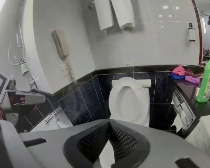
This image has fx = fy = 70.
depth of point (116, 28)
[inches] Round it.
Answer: 23 inches from the camera.
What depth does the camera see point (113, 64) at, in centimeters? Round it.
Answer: It's 77 centimeters away.
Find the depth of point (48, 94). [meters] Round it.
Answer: 0.47 meters, roughly.
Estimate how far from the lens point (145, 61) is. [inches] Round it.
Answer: The depth is 24 inches.
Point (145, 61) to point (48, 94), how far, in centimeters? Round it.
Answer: That's roughly 89 centimeters.
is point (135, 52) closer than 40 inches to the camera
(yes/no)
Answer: Yes
